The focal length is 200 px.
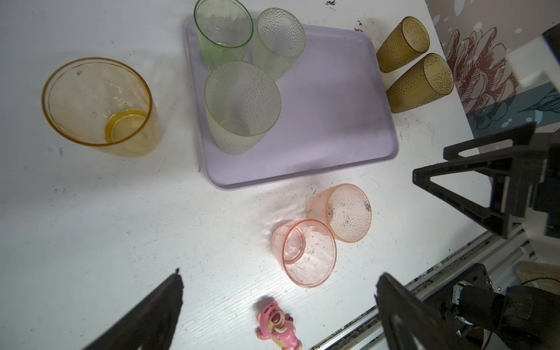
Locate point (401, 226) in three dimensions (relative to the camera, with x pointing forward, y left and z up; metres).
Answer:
(0.389, -0.242, -0.104)

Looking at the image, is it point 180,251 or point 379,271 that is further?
point 379,271

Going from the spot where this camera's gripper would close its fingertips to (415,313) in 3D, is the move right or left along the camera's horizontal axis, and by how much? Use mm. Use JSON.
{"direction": "right", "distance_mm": 49}

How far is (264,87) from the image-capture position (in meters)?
0.229

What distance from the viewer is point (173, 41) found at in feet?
1.003

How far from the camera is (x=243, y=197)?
0.986ft

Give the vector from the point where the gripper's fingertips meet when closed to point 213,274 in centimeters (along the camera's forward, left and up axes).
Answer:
(17.7, 8.9, -8.3)

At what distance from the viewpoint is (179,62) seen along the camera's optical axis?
30.3cm

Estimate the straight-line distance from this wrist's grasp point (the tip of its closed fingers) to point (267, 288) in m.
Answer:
0.226

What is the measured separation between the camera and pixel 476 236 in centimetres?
45.7

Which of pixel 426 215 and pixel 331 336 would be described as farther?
pixel 426 215

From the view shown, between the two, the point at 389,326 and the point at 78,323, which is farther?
the point at 78,323

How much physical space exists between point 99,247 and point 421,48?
2.017 feet

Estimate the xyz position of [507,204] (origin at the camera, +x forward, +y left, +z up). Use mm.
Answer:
(148, -172, -24)

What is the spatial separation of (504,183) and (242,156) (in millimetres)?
279

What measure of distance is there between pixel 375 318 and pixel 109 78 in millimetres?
508

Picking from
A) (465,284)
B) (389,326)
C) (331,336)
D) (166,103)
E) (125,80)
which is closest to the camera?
(389,326)

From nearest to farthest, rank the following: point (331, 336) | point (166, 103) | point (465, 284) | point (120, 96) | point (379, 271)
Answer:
point (120, 96)
point (166, 103)
point (331, 336)
point (379, 271)
point (465, 284)

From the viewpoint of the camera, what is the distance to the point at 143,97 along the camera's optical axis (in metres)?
0.234

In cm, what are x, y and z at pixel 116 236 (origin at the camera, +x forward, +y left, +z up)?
(24.3, 20.1, -7.6)

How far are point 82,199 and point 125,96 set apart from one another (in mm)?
128

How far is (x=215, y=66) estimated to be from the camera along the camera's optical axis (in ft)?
0.934

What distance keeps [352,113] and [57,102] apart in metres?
0.413

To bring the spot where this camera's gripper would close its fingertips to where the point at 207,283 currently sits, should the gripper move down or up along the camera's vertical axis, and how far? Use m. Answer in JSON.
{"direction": "down", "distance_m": 0.091}

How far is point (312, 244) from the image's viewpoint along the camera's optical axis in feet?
0.967

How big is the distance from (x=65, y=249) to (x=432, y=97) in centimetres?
57.4

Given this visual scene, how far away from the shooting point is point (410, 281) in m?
0.378
